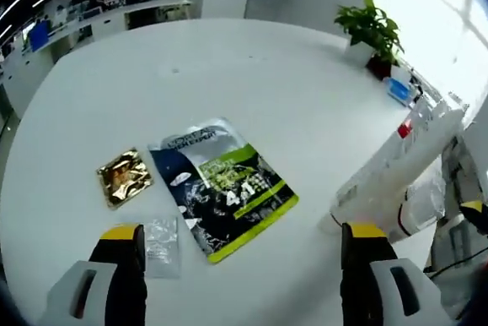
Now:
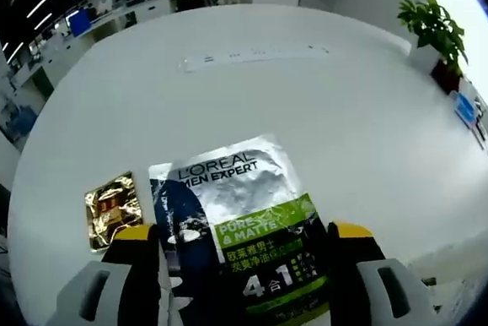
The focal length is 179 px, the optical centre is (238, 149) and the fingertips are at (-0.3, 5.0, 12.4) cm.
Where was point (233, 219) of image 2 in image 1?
[208, 161]
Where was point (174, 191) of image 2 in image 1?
[168, 154]
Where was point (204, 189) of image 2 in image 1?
[187, 150]
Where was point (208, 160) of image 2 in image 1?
[185, 134]
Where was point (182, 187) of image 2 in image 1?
[172, 151]
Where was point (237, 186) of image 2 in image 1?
[206, 145]
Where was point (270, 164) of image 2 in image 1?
[223, 131]
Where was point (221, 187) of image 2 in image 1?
[197, 147]
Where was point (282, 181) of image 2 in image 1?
[233, 139]
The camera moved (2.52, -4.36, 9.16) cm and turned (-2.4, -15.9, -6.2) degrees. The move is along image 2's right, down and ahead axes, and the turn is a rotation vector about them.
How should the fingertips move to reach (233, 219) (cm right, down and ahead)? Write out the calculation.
Match in image 1: (208, 161)
Lens distortion: small
Without the rotation = (208, 161) rotated by (2.4, 15.9, 6.2) degrees = (257, 153)
Shift in y = 153 - 219 = -66 px
Pixels from centre = 153 - 149 = 4 px
Depth = (focal length * move down - pixels from centre * move ahead) / shift = (179 * (-4.36) - 4 * 9.16) / (-66) = (-780.44 - 36.64) / (-66) = -817.08 / (-66) = 12.4 cm
Right of the camera ≈ -0.4 cm
Down from the camera ≈ 5.1 cm
Offset = (right, down, depth) - fingertips = (-0.4, 5.1, 12.4) - (-0.3, 5.0, 12.4) = (-0.1, 0.1, 0.0) cm
Between the fingers? yes
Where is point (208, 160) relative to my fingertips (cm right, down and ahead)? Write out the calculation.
Match in image 1: (185, 134)
Lens distortion: small
Without the rotation = (185, 134) rotated by (2.4, 15.9, 6.2) degrees = (238, 124)
Shift in y = 124 - 160 = -36 px
Pixels from centre = 124 - 149 = -25 px
Depth = (focal length * move down - pixels from centre * move ahead) / shift = (179 * (-4.36) - (-25) * 9.16) / (-36) = (-780.44 - (-229)) / (-36) = -551.44 / (-36) = 15.3 cm
Right of the camera = (x - centre x) * depth / focal length = (208 - 238) * 15.3 / 179 = -2.6 cm
Down from the camera = (y - centre y) * depth / focal length = (160 - 149) * 15.3 / 179 = 0.9 cm
Offset = (right, down, depth) - fingertips = (-2.6, 0.9, 15.3) - (-0.3, 5.0, 12.4) = (-2.3, -4.1, 2.9) cm
Between the fingers? no
